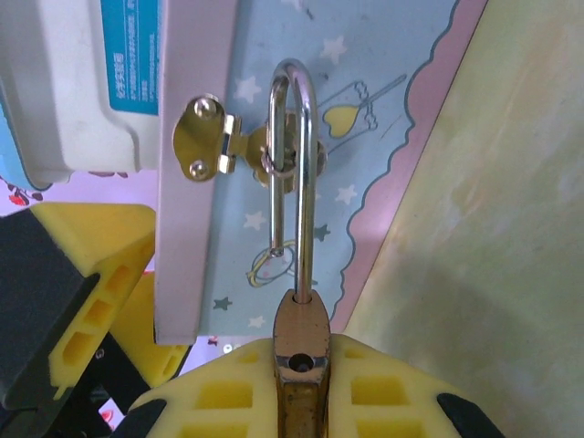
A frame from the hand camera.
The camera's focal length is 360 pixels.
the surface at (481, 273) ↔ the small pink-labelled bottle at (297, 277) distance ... No small pink-labelled bottle in view.
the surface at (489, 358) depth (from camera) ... 77 mm.
